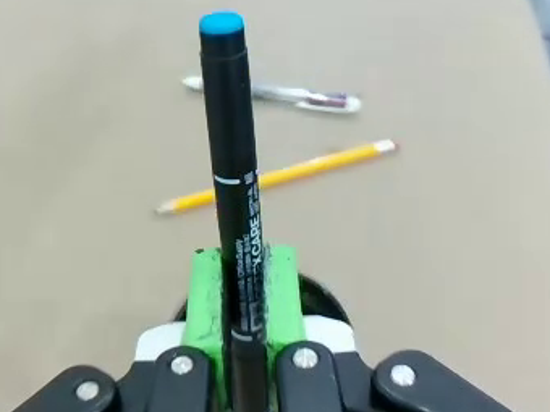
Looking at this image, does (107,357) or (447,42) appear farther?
(447,42)

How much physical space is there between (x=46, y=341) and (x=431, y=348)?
25.9 cm

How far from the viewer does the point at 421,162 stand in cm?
44.0

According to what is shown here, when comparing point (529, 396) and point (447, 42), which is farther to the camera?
point (447, 42)

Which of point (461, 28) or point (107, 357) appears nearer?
point (107, 357)

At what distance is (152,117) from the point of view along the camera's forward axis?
53.1 centimetres

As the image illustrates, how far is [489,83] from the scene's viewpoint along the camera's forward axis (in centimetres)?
48.5

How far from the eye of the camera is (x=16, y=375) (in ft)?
1.221

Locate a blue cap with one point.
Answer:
[235,168]

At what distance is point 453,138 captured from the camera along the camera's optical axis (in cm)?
45.2

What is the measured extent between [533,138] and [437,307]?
0.172 meters

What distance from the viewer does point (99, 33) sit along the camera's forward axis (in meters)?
0.628

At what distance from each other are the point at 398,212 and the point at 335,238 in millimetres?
49

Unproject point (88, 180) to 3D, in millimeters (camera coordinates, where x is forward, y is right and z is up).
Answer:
(487, -159, 21)

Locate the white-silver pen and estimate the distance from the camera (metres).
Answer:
(277, 94), 0.520 metres

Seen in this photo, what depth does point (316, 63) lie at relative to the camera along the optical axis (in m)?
0.543

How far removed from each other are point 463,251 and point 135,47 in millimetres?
407

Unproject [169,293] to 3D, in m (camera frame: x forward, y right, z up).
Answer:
(0.401, -0.073, -0.061)

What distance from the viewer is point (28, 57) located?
61.7 cm
